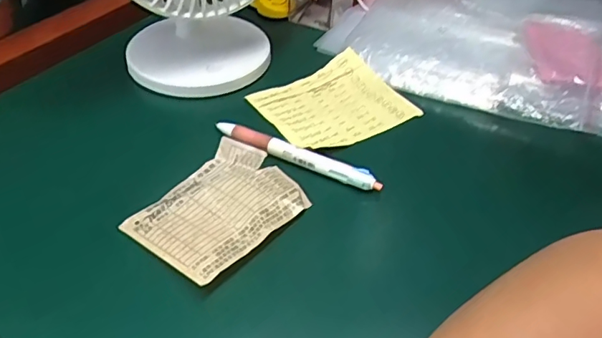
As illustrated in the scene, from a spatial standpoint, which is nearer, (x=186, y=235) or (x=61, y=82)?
(x=186, y=235)

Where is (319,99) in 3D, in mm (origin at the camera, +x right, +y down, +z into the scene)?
(17, -64, 493)

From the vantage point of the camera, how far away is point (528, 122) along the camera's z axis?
459 mm

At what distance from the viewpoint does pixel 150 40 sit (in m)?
0.53

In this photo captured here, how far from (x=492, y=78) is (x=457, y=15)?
0.11 m

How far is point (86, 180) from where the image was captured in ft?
1.54

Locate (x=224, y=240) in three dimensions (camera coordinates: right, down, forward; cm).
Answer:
(-5.0, 4.6, 34.4)

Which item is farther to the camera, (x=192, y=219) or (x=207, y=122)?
(x=207, y=122)

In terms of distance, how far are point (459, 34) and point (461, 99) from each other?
83 millimetres

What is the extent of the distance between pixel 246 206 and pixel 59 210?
7.92 inches

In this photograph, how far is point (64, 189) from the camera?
1.531 ft

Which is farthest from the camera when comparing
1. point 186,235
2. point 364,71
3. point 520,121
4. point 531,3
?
point 531,3

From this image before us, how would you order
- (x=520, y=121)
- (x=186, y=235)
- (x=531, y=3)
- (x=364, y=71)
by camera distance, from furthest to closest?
(x=531, y=3)
(x=364, y=71)
(x=520, y=121)
(x=186, y=235)

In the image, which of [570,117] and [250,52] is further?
[250,52]

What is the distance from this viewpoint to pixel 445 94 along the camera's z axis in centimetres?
49.6

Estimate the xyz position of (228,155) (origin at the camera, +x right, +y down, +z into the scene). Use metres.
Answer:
(-0.056, -0.011, 0.410)

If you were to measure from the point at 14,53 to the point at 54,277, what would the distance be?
0.20 metres

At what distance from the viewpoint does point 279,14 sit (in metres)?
0.61

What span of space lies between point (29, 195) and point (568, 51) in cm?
52.4

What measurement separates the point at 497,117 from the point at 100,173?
35.8 centimetres

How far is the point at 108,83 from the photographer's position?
1.614 feet

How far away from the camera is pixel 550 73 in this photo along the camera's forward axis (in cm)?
50.4

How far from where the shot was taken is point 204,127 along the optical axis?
1.570ft
